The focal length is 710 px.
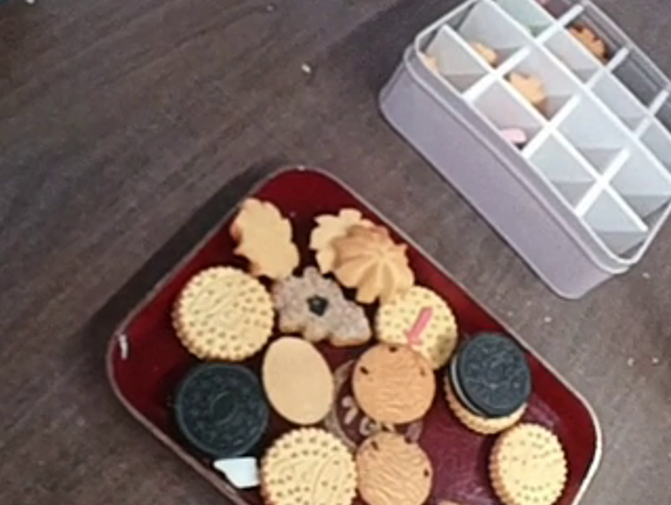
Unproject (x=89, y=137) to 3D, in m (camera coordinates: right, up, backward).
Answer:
(-0.133, 0.065, -0.371)

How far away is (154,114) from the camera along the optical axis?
39.0 centimetres

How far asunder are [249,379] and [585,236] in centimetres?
20.5

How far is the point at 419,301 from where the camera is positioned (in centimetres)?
38.1

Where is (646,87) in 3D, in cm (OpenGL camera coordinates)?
(23.0, 12.5, -48.4)

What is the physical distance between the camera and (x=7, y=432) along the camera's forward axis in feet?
0.963

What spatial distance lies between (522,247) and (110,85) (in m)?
0.262

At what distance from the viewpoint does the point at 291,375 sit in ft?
1.104

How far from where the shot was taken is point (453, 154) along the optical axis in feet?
1.382

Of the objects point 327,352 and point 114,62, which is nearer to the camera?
point 327,352

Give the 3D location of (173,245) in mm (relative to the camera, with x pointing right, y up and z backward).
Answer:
(-83, 4, -360)

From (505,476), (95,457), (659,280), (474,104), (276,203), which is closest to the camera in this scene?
(95,457)

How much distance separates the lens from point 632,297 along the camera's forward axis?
453 millimetres

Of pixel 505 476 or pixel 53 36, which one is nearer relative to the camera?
pixel 505 476

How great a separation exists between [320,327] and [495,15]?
239mm

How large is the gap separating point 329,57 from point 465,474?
268mm

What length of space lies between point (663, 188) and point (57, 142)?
367 millimetres

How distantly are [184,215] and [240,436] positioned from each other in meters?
0.123

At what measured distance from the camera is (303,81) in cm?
43.5

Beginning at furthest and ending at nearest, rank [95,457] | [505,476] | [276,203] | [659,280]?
[659,280] → [276,203] → [505,476] → [95,457]

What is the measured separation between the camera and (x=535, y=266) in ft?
1.408

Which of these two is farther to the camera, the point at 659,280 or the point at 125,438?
the point at 659,280

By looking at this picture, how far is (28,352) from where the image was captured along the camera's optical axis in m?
0.312
